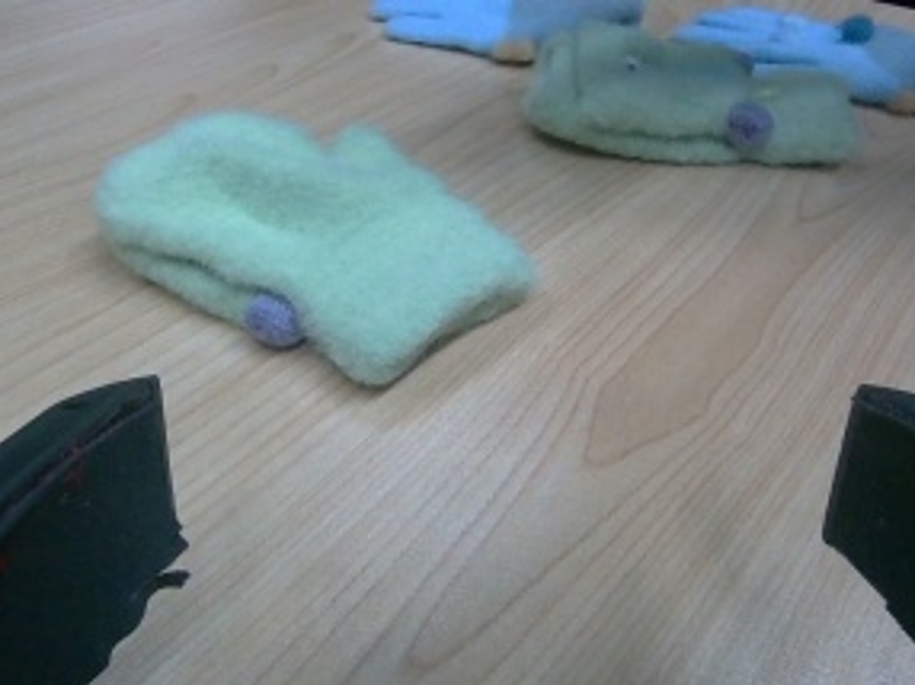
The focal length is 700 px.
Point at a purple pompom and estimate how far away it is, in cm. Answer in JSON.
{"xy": [273, 318], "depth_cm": 16.7}
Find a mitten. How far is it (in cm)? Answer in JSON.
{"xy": [913, 72], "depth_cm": 27.2}
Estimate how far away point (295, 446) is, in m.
0.155
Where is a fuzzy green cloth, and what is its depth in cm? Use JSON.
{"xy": [308, 238], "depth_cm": 17.8}
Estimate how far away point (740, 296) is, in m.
0.196
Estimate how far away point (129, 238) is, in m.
0.181
